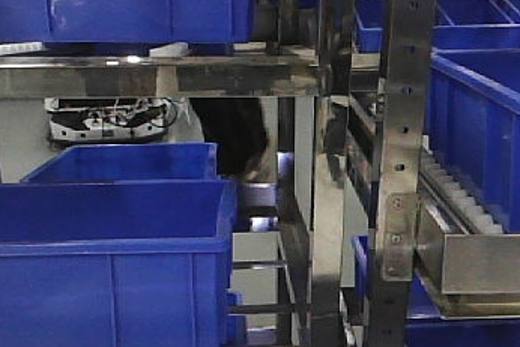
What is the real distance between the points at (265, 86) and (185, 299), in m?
0.295
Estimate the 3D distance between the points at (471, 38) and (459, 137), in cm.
69.7
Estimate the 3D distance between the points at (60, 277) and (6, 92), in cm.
23.8
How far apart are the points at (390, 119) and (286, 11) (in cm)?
70.5
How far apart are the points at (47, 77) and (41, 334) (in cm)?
33.5
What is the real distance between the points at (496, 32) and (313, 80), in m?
1.001
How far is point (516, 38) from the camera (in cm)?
168.3
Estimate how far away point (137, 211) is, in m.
1.226
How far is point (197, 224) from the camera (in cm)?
123.9
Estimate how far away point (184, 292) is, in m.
0.937
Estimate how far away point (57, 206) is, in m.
1.239
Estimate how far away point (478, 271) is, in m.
0.822
